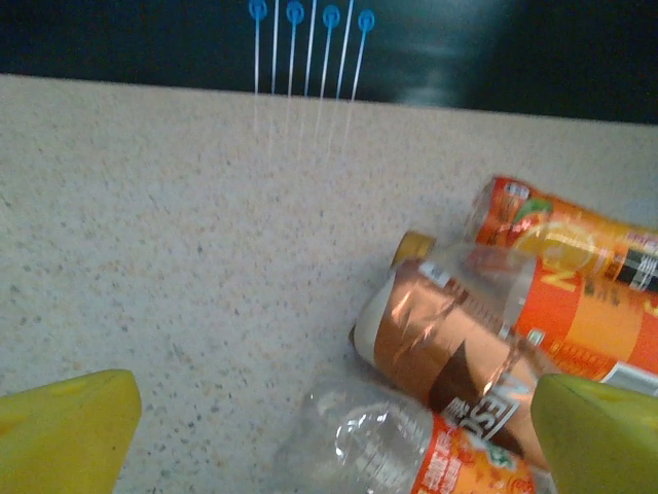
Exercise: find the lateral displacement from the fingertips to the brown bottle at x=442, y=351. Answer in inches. 1.8 in right
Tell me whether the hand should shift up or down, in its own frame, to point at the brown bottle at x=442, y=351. down
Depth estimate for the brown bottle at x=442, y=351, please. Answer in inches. 6.7 in
